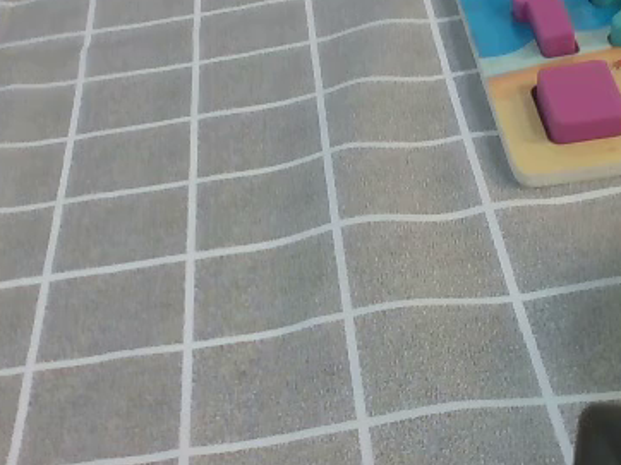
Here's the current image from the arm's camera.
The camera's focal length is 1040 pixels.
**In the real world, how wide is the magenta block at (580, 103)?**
24 mm

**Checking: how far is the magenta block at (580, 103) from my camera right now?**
331 mm

